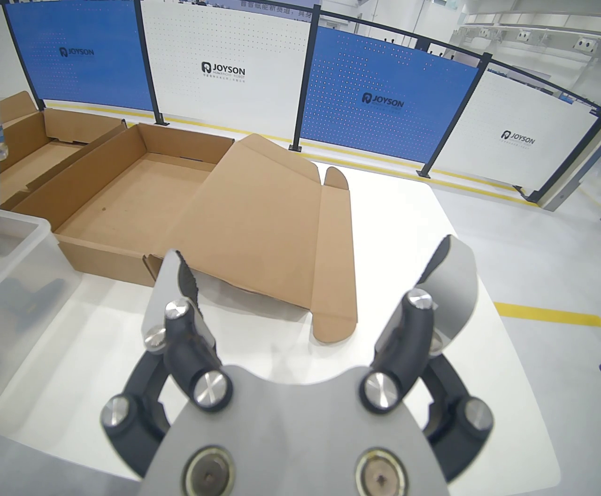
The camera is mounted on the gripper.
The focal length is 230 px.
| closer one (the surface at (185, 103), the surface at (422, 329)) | surface at (422, 329) |
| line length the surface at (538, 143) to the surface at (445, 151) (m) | 0.92 |
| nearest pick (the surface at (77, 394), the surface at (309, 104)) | surface at (77, 394) |
